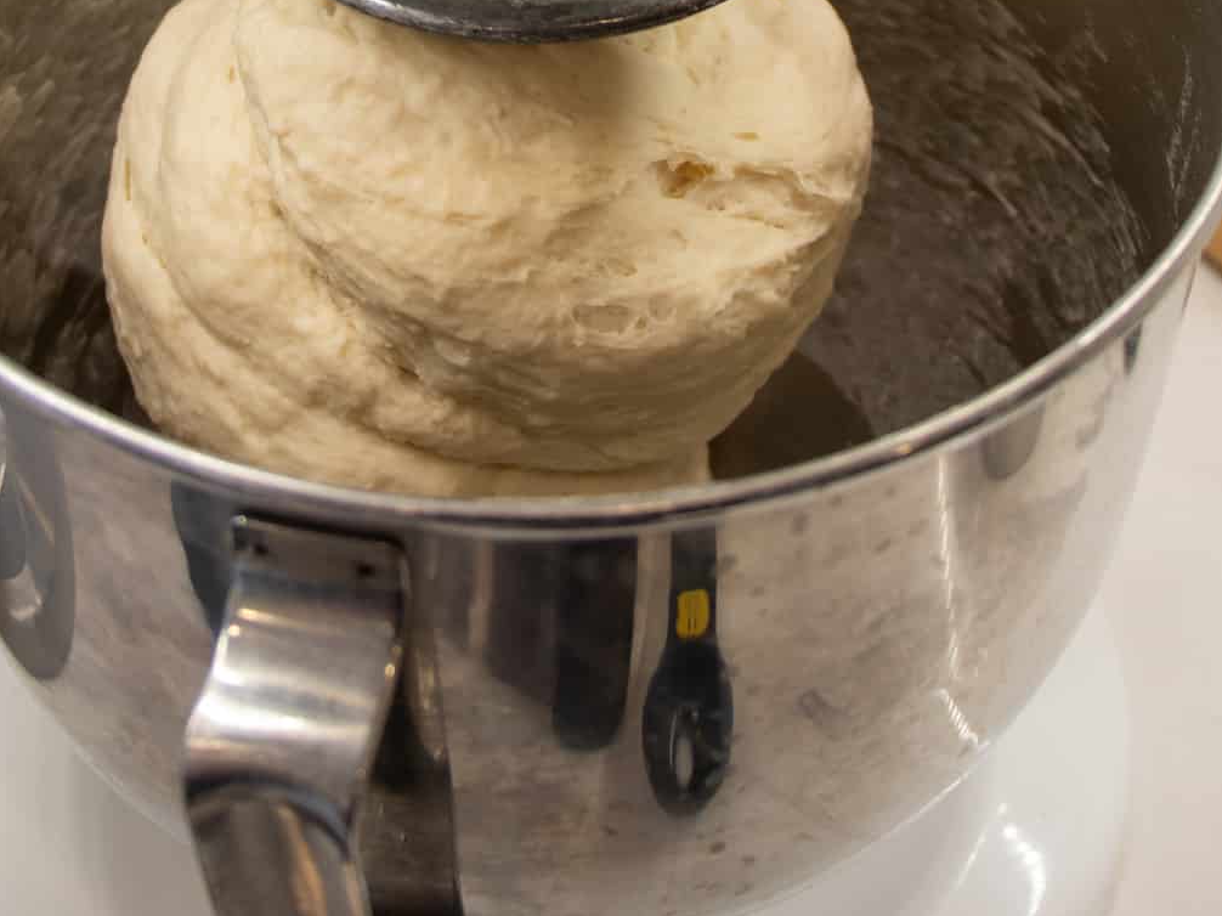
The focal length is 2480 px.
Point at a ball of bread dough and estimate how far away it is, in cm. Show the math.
Position in the image: (470, 232)
Opposite edges: (103, 255), (855, 214)
Span in the image = √((855 − 103)² + (255 − 214)²) = 753 px
Real span ≈ 13.5 cm
Depth = focal length × real span / span in the image = 2480 × 13.5 / 753 = 44.5 cm
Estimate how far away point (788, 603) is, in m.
0.35
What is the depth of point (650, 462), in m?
0.47
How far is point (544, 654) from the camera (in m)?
0.35
